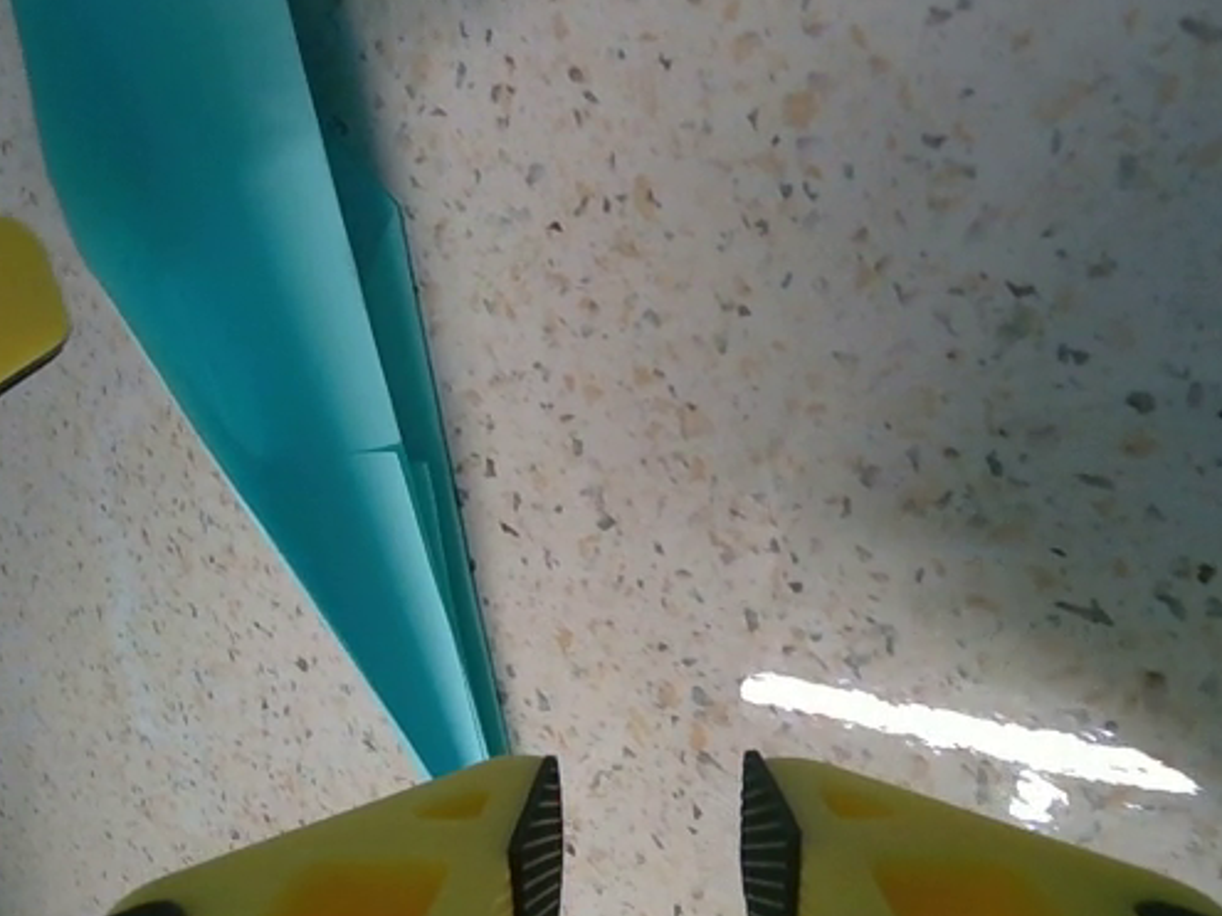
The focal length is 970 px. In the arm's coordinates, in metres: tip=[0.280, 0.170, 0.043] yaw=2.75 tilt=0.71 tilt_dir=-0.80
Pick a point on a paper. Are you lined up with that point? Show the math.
Paper: at (171, 99)
Where the gripper would land if lowered vertically: (832, 673)
Offset right in the picture ≈ -0.124 m
Offset up in the picture ≈ 0.080 m
Picture right, in the arm's axes = (cos(yaw), sin(yaw)) = (cos(2.75), sin(2.75)) = (-0.924, 0.382)
Picture up, in the arm's axes = (-sin(yaw), cos(yaw)) = (-0.382, -0.924)
Move = offset right × picture right + offset up × picture up = -0.124 × (-0.924, 0.382) + 0.080 × (-0.382, -0.924) = (0.084, -0.121) m
Target = tip + move = (0.280, 0.170) + (0.084, -0.121) = (0.364, 0.049) m
Length of the move = √(0.084² + (-0.121)²) = 0.147 m
Lined up (within 0.02 m)? 0.147 ≥ 0.02, so no
